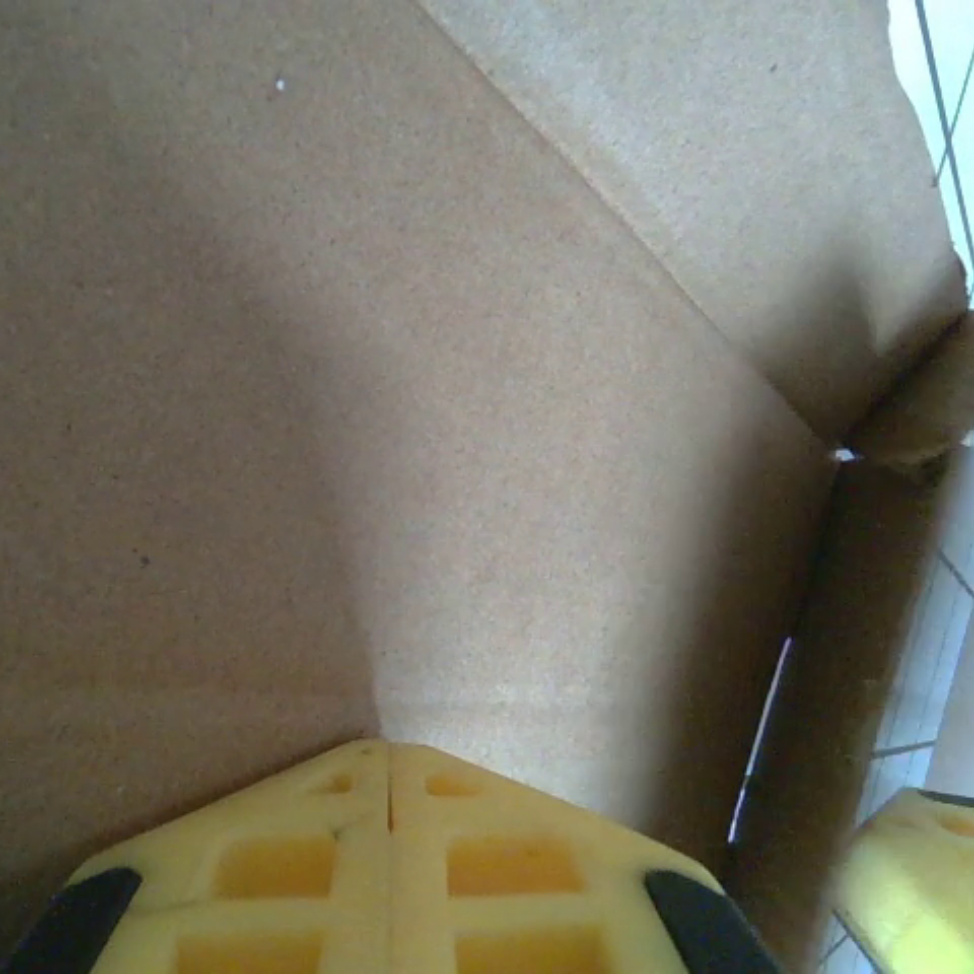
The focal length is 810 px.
Where is the brown corrugated paper box @ (240, 386) left-right relative to the gripper fingers, and how far? Left by 1.3 centimeters.
The brown corrugated paper box @ (240, 386) relative to the end effector axis, up/down, as seen from the wrist camera? Up by 4.9 centimeters.
